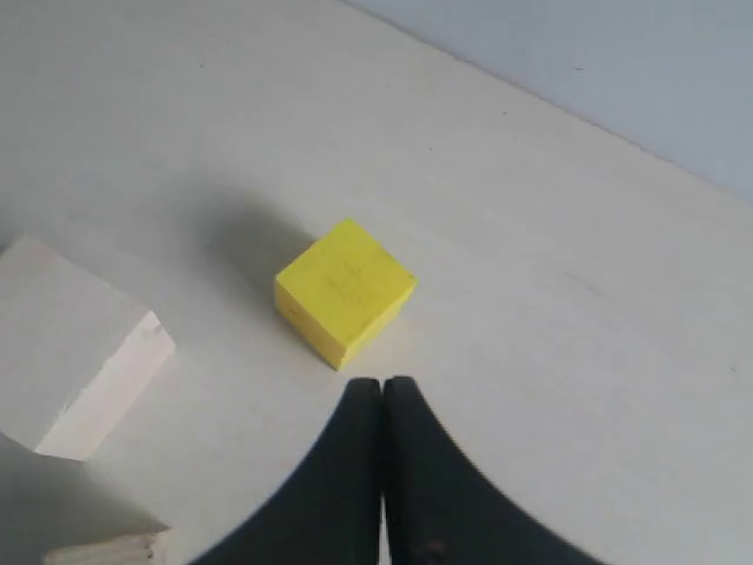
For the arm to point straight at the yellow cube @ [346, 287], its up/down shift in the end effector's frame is 5.9 cm down.
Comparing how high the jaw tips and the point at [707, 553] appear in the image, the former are higher.
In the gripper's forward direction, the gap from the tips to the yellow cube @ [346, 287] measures 20.9 cm.
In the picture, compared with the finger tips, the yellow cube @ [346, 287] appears higher.
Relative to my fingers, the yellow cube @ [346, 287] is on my left.
